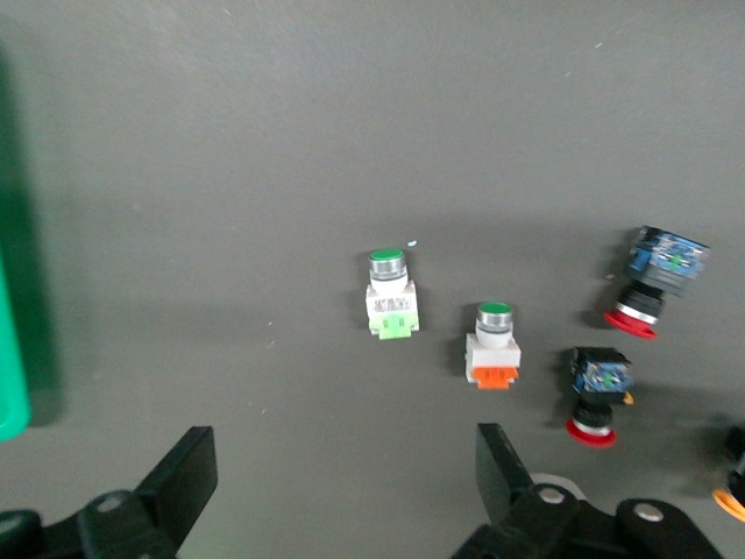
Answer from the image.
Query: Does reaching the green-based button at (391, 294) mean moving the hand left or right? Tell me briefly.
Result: From what I can see, right.
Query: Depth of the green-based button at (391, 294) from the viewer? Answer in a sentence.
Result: I'd say 0.326 m.
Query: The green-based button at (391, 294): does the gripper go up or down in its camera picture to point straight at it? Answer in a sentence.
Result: Move up in the image.
